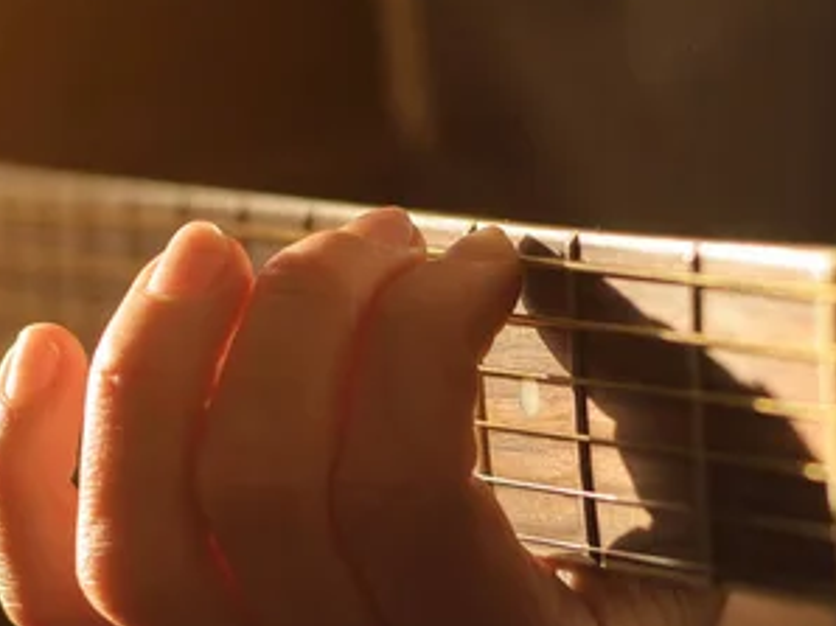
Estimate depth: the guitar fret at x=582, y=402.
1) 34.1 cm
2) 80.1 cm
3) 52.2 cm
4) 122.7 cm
1) 34.1 cm
